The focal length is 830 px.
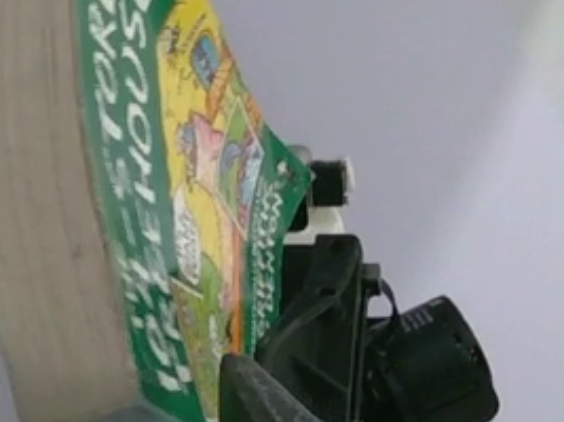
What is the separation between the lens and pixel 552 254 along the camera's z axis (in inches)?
36.36

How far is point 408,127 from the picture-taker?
36.38 inches

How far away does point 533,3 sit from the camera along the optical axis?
1.002 meters

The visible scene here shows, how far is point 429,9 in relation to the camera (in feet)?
3.080

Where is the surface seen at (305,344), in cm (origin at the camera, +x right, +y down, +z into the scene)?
(0.9, 5.7, 35.2)

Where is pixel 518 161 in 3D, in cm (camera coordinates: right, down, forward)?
(24.3, -5.0, 93.1)

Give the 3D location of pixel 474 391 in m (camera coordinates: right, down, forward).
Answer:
(0.102, 0.098, 0.465)

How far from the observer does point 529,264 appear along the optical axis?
3.017 ft

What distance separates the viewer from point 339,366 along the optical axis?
0.370 metres

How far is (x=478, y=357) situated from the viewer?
18.27 inches

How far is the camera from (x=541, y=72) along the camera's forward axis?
3.250 ft

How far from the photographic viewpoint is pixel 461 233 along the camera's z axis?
917 millimetres
